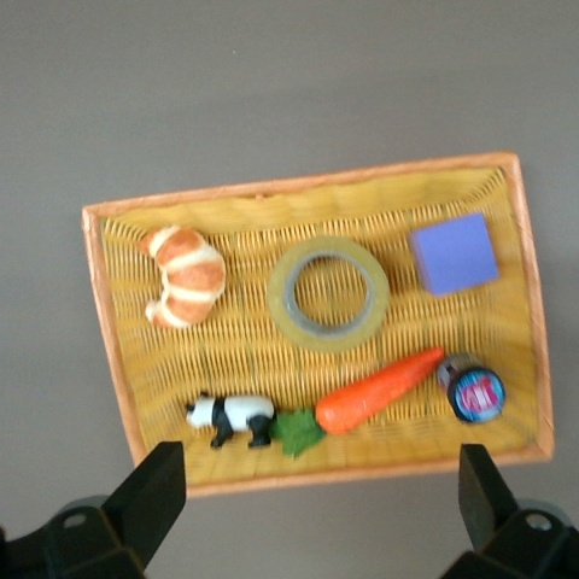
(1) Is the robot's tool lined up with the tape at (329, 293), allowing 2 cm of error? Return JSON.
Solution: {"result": false}
